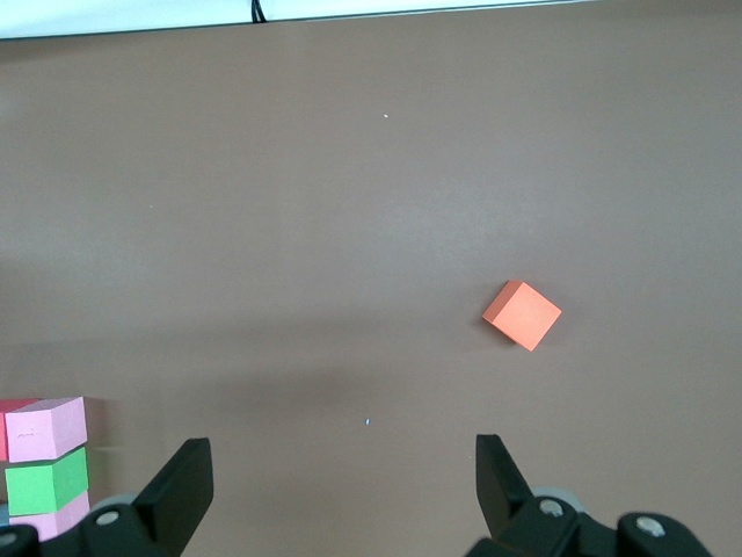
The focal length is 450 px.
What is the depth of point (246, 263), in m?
0.602
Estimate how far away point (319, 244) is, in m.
0.598
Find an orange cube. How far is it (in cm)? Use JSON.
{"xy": [522, 315], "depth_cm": 53.4}
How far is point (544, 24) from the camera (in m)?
0.579
